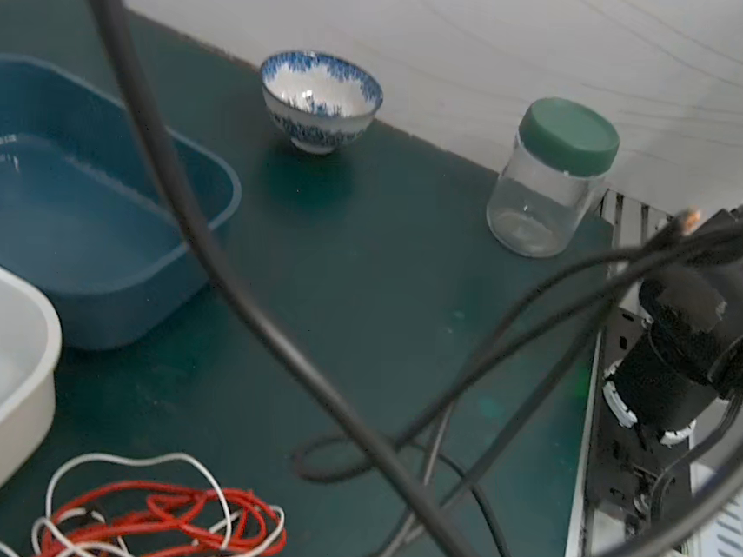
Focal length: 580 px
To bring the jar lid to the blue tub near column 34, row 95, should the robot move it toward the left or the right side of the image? left
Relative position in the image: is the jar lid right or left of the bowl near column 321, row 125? right
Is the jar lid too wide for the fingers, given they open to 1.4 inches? Yes
